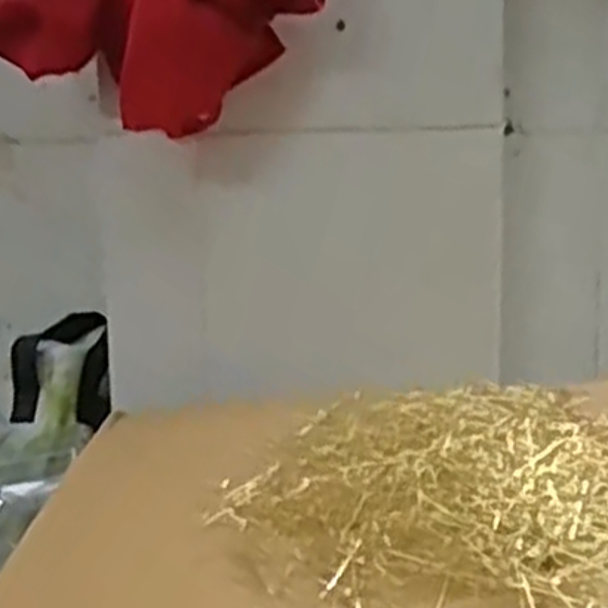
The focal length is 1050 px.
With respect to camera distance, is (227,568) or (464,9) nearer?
(227,568)

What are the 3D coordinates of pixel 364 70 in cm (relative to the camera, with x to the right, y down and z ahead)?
(5.1, -19.8, 90.3)

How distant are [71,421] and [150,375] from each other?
8.2cm

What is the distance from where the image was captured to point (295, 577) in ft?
1.87

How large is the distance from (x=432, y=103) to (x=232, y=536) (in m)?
0.46

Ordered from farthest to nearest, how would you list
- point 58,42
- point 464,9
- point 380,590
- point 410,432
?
1. point 464,9
2. point 58,42
3. point 410,432
4. point 380,590

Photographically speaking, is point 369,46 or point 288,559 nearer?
point 288,559

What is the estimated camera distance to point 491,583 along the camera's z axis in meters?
0.54

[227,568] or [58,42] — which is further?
[58,42]

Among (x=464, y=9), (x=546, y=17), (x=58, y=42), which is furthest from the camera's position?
(x=546, y=17)

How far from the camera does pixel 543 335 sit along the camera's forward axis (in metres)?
1.05

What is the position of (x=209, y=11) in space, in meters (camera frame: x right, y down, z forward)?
(-0.069, -0.213, 0.772)

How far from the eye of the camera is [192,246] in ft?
3.06

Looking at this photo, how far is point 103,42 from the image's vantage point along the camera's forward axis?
80.0cm

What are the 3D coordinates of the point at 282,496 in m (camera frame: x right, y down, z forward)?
(-0.013, 0.119, 0.646)

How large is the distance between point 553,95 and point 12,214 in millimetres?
530

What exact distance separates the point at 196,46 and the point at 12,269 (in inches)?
13.78

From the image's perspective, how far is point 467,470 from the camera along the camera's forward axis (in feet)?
2.03

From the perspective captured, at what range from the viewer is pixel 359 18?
0.89 m

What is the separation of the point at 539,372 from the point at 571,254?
12.2 centimetres

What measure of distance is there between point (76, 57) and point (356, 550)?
0.45 m

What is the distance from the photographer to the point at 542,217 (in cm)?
103.3

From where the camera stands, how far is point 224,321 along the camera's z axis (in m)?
0.96
